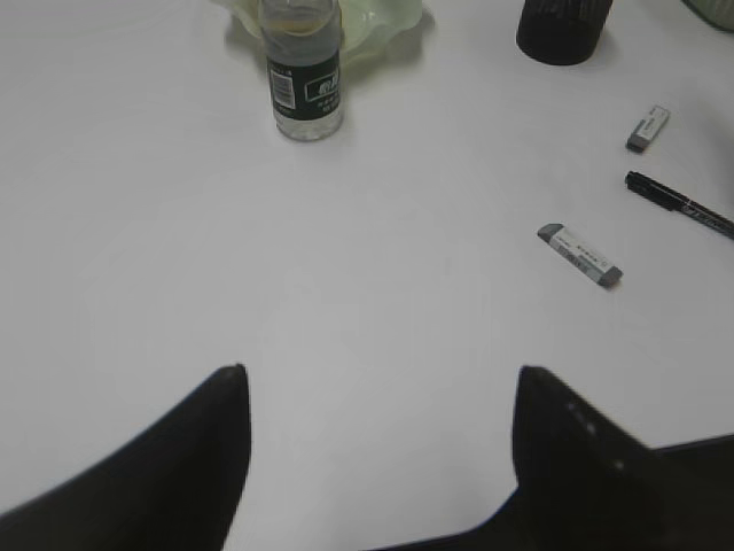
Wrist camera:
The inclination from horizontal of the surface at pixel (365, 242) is 0 deg.
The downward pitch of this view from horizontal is 57 deg.
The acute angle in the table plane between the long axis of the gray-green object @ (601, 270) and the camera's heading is 39 deg.
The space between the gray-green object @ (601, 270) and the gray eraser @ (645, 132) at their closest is 12 cm.
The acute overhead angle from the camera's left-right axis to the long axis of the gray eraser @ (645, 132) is 50 deg.
